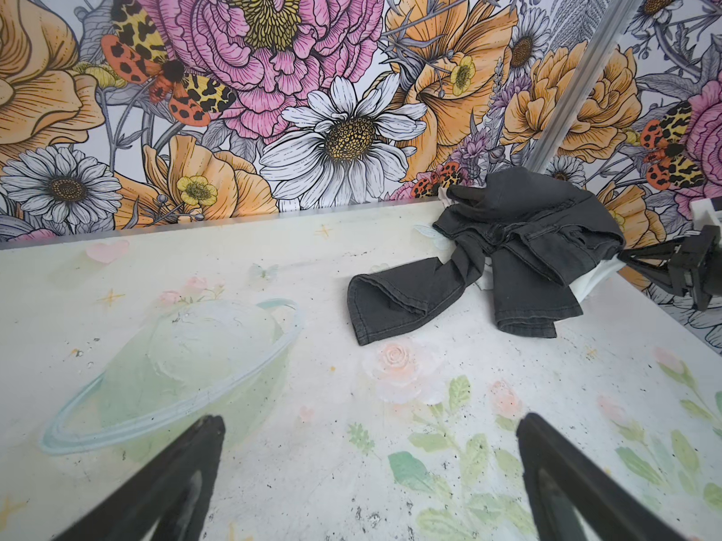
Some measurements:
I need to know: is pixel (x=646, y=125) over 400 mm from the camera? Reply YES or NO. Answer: YES
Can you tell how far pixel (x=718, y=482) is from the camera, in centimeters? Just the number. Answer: 36.8
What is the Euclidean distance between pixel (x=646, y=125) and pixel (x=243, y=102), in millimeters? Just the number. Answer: 801
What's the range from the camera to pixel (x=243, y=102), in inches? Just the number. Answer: 18.7
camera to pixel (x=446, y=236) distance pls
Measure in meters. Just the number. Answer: 0.633
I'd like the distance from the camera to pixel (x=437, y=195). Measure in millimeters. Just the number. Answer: 778
